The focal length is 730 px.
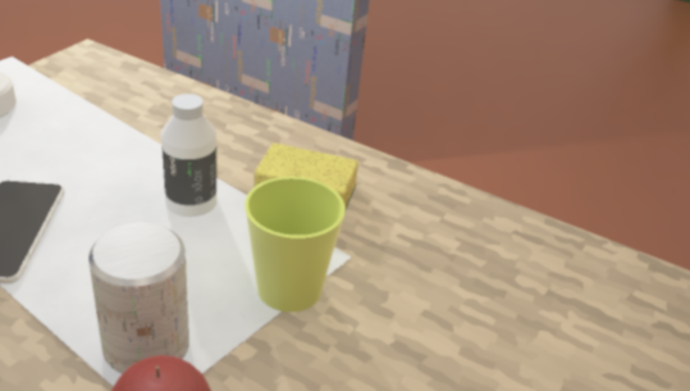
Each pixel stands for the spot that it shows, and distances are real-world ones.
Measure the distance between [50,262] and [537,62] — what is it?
2447mm

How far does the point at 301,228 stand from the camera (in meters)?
0.692

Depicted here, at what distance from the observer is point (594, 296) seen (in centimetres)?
73.1

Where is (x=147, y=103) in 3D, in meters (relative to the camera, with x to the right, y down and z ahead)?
(-0.261, -0.122, 0.950)

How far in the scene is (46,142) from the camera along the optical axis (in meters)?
0.851

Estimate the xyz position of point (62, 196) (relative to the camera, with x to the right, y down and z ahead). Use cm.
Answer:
(-30.5, 0.1, 76.6)

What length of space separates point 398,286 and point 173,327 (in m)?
0.235

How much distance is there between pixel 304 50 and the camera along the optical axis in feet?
6.526

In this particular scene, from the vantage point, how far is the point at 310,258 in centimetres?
62.2

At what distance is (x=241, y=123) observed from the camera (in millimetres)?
929

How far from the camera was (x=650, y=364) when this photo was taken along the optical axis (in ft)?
2.187

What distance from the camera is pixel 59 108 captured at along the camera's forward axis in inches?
36.07
